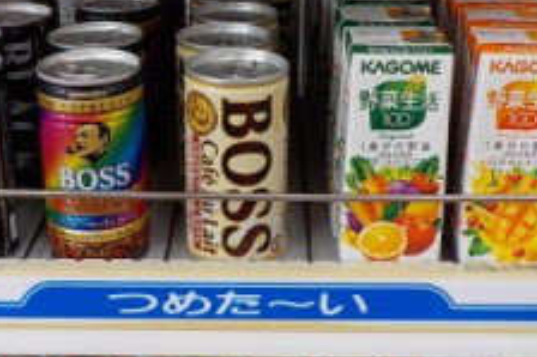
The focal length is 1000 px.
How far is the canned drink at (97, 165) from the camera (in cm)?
51.8
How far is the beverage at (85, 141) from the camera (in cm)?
51.8
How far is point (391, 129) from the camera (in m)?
0.494
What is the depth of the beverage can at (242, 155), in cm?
52.3
